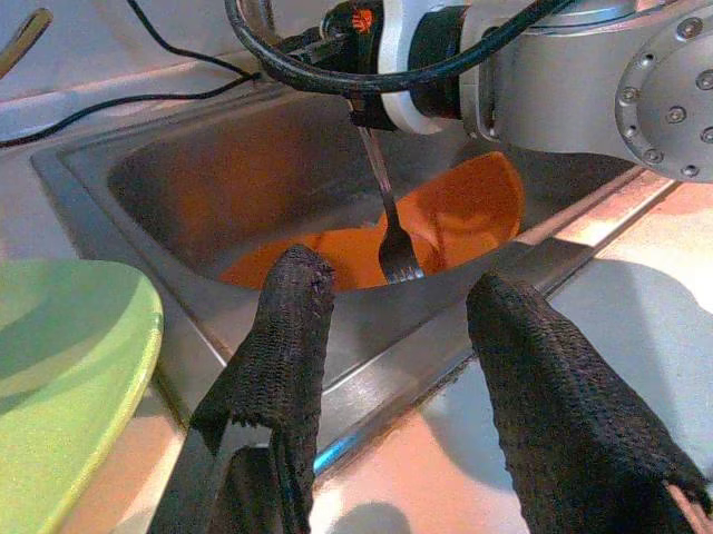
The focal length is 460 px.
How far into the scene is the spot at pixel (550,280), counting from the camera (cm)? No need to be exact. Tell me briefly.
Answer: Around 17 cm.
How far into the scene is the spot at pixel (485,334), counting from the camera (cm)? No need to be exact. Tell me briefly.
Answer: Around 9 cm.
How far into the scene is the spot at pixel (388,346), counting from the camera (cm)? No need to be exact. Tell me briefly.
Answer: Around 15 cm.
How far into the scene is the spot at pixel (380,46), counting from the camera (cm)? No need to be exact. Tell me briefly.
Answer: Around 18 cm.
How far into the scene is the spot at pixel (125,315), counting from the camera (cm)? No need to be exact. Tell me briefly.
Answer: Around 16 cm.
How far into the scene is the spot at pixel (351,518), counting from the camera (cm)? No need to be exact. Tell me briefly.
Answer: Around 11 cm.
Depth to the spot at pixel (654,16), please. [cm] No need to be exact. Tell me briefly.
Answer: Estimated at 14 cm.
what is distance between the spot at pixel (351,518) and the spot at pixel (654,16)
[cm] No need to be exact. Tell me briefly.
Answer: 17 cm or so.
